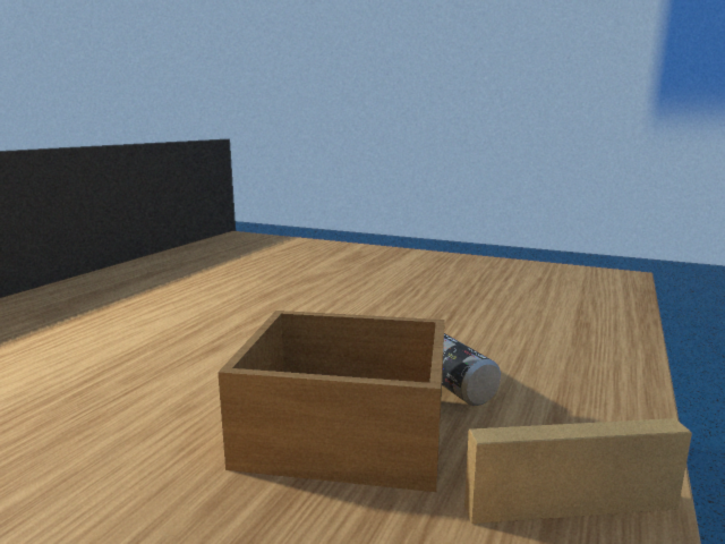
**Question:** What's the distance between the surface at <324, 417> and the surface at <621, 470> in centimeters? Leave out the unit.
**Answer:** 23.2

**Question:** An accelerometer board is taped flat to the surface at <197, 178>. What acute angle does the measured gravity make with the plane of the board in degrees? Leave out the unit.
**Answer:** 0

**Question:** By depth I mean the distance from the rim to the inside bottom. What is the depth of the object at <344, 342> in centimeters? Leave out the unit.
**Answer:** 8.5

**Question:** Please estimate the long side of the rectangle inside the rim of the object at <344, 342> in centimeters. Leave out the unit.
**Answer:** 16.6

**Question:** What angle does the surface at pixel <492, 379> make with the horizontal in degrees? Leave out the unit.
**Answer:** 90

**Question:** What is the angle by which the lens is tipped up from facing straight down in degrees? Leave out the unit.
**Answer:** 74

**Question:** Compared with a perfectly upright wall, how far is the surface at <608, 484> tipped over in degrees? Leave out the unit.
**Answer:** 0

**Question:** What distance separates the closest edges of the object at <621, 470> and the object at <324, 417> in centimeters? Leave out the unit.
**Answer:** 2.6

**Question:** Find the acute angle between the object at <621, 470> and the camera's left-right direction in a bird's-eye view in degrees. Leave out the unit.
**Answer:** 5

